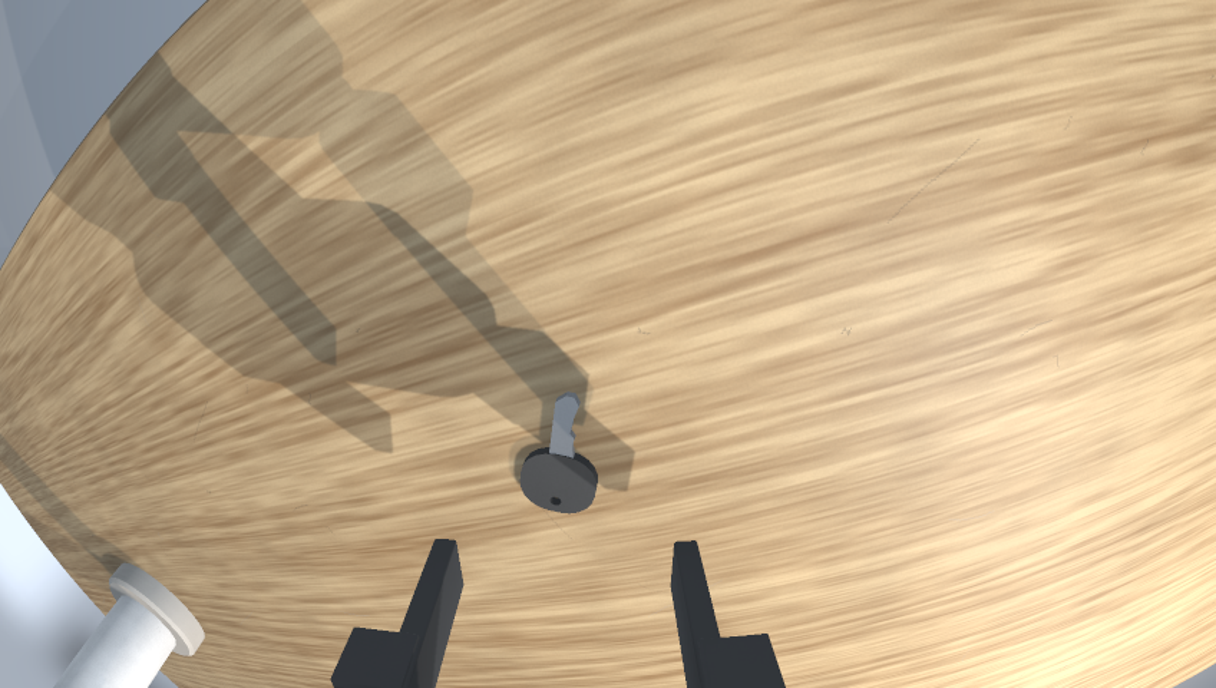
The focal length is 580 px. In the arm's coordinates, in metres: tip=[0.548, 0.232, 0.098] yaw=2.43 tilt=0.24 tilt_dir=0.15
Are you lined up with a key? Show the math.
Key: at (559, 466)
Spot straight below the gripper: (582, 498)
Error right in the image ≈ -0.007 m
Error up in the image ≈ 0.014 m
Image right, in the arm's axes = (cos(yaw), sin(yaw)) = (cos(2.43), sin(2.43)) = (-0.757, 0.653)
Image up, in the arm's axes = (-sin(yaw), cos(yaw)) = (-0.653, -0.757)
Move = error right × image right + error up × image up = -0.007 × (-0.757, 0.653) + 0.014 × (-0.653, -0.757) = (-0.004, -0.015) m
New position = tip + move = (0.548, 0.232) + (-0.004, -0.015) = (0.544, 0.217) m
Length of the move = √((-0.004)² + (-0.015)²) = 0.016 m
Lined up (within 0.02 m)? 0.016 < 0.02, so yes
